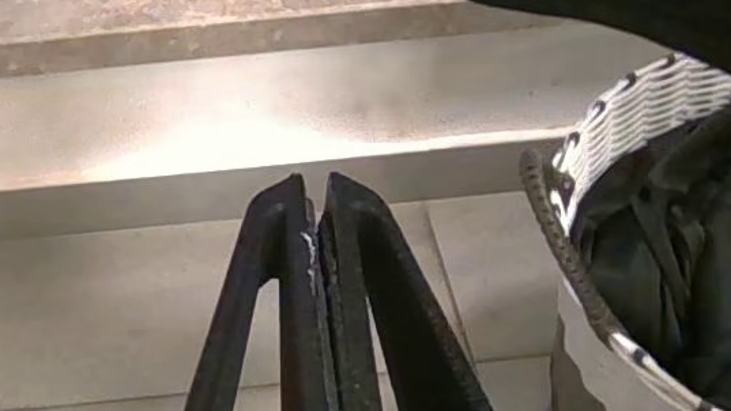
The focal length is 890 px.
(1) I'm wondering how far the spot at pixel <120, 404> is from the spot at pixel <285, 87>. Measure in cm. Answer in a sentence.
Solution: The actual distance between the spot at pixel <285, 87> and the spot at pixel <120, 404> is close to 36.1 centimetres.
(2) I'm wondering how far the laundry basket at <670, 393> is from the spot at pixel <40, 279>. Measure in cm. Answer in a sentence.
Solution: The actual distance between the spot at pixel <40, 279> and the laundry basket at <670, 393> is close to 65.4 centimetres.
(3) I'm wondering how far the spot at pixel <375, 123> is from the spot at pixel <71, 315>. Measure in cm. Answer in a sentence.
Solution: The actual distance between the spot at pixel <71, 315> and the spot at pixel <375, 123> is close to 38.3 centimetres.
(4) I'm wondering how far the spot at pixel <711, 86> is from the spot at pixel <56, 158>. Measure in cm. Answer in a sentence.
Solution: The actual distance between the spot at pixel <56, 158> and the spot at pixel <711, 86> is close to 62.4 centimetres.
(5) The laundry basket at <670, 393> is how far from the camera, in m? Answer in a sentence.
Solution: The distance between the lens and the laundry basket at <670, 393> is 0.518 metres.
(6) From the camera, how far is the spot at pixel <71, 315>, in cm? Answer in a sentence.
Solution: The spot at pixel <71, 315> sits 88.6 centimetres from the camera.
